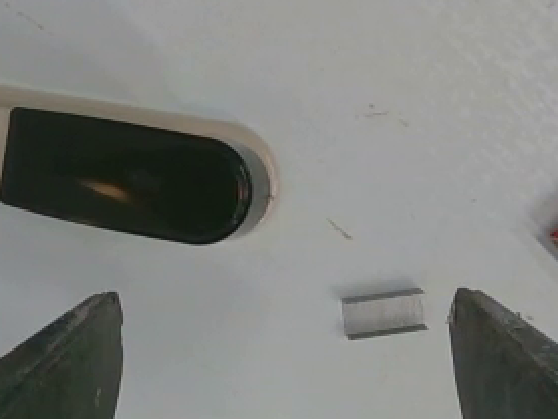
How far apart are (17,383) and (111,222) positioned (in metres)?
0.101

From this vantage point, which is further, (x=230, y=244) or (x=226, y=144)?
(x=230, y=244)

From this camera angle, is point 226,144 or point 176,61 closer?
point 226,144

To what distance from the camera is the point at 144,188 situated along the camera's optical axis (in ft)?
0.648

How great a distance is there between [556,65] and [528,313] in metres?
0.083

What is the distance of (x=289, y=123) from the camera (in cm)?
25.4

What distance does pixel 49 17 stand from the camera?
0.815 ft

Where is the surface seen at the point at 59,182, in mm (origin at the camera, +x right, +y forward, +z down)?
(-56, 201, -7)

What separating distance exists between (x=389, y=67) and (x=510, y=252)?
0.074 meters

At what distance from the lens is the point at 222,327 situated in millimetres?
260

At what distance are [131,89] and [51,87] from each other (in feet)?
0.083

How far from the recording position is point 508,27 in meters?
0.253

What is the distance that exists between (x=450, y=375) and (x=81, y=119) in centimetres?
14.8

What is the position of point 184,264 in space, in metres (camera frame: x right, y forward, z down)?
(-0.031, 0.258, 0.018)

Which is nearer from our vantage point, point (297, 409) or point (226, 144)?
point (226, 144)

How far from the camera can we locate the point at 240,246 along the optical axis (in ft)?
0.845

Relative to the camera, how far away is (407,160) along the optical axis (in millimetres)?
257

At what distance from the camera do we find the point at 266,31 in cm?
25.1

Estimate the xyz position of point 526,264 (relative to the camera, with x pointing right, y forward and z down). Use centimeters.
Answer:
(8.3, 26.1, 1.9)

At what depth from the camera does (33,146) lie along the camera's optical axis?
0.663ft

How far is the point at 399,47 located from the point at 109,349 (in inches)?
5.97
